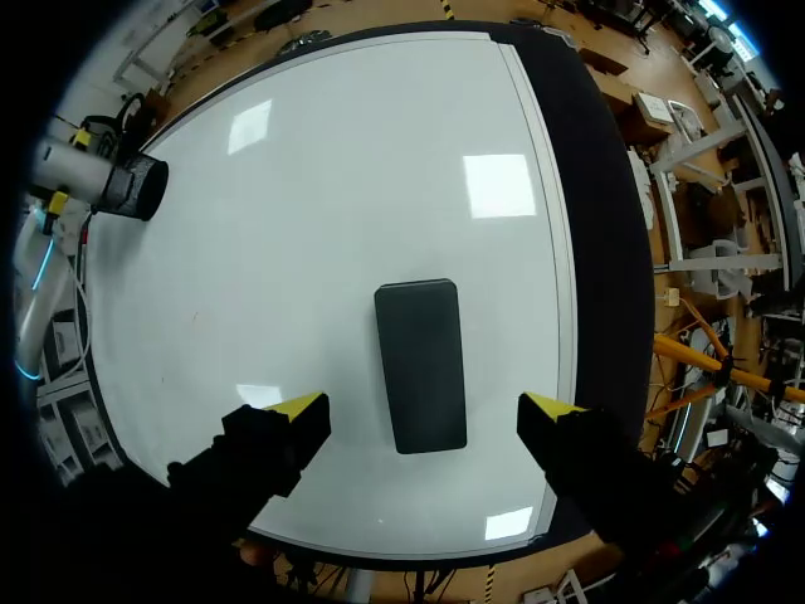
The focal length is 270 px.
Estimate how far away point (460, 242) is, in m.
0.180
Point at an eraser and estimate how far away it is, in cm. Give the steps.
Pixel: (421, 365)
Edge pixels: (383, 370), (462, 363)
Apparent span = √((462 − 383)² + (370 − 363)²) = 79 px
Actual span ≈ 4.6 cm
Depth = focal length × actual span ÷ apparent span = 270 × 4.6 ÷ 79 = 15.7 cm
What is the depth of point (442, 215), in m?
0.180
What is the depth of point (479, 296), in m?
0.182
